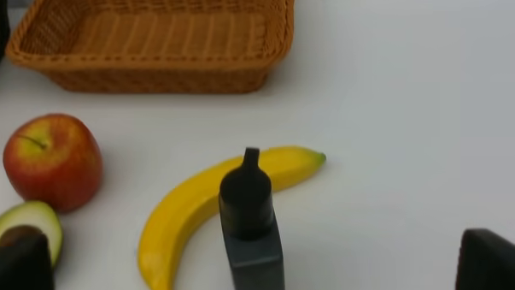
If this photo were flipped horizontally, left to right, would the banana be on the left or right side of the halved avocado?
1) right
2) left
2
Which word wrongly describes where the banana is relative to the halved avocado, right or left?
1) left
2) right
1
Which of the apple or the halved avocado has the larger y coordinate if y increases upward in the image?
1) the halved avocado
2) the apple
2
